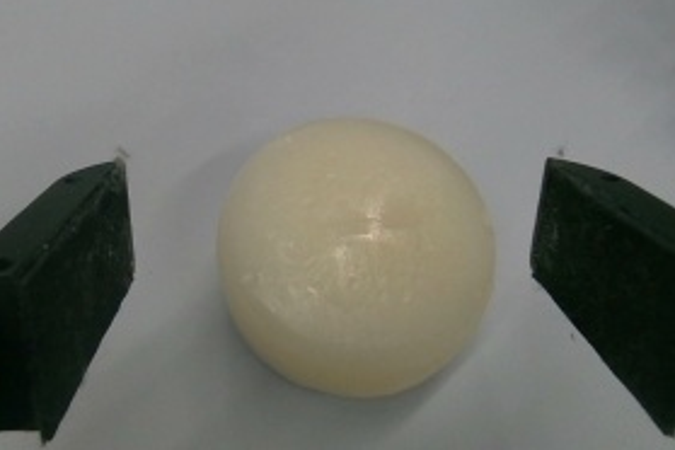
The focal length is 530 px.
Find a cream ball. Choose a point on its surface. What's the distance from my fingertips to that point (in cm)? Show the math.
Where the fingertips would meet: pixel (323, 194), depth ≈ 11.4 cm
Cream ball: pixel (359, 255), depth ≈ 11.6 cm
Forward = object depth − fingertip depth = 11.6 − 11.4 = 0.2 cm
Right of the fingertips ≈ 0.8 cm
Down from the fingertips ≈ 1.3 cm
Total distance = √(forward² + right² + down²) = √(0.2² + 0.8² + 1.3²) = 1.5 cm
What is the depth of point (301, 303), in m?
0.111
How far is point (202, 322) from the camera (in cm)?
14.0
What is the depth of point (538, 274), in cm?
9.7
